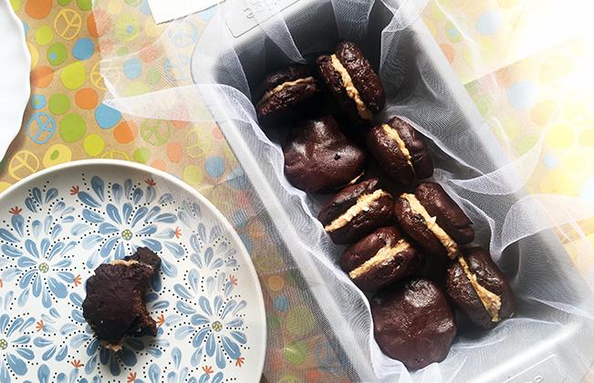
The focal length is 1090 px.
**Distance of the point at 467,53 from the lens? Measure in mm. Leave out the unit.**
693

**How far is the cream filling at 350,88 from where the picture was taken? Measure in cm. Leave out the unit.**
66.9

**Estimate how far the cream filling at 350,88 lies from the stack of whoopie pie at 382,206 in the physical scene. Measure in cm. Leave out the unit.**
7.5

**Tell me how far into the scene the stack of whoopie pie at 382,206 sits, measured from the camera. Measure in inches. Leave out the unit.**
26.3

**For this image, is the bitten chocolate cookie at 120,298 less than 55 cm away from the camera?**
no

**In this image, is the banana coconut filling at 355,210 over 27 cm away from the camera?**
yes

